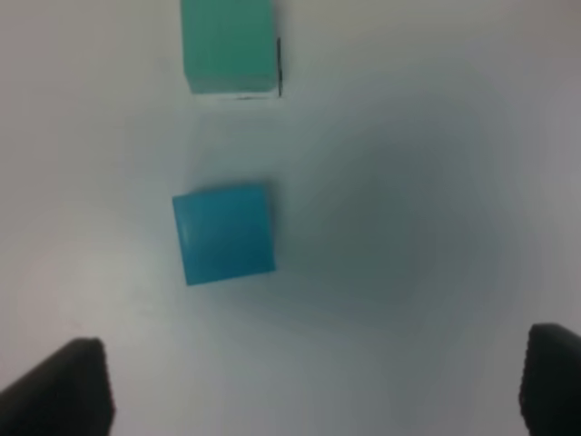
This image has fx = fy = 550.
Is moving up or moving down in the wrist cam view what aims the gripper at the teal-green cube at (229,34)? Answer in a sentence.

Nudge it up.

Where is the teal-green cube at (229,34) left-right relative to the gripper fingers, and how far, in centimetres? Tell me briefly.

Roughly 2.6 centimeters left.

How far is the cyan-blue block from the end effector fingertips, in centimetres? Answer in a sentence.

I'd put it at 13.2 centimeters.

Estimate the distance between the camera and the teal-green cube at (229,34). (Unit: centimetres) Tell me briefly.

About 24.9 centimeters from the camera.

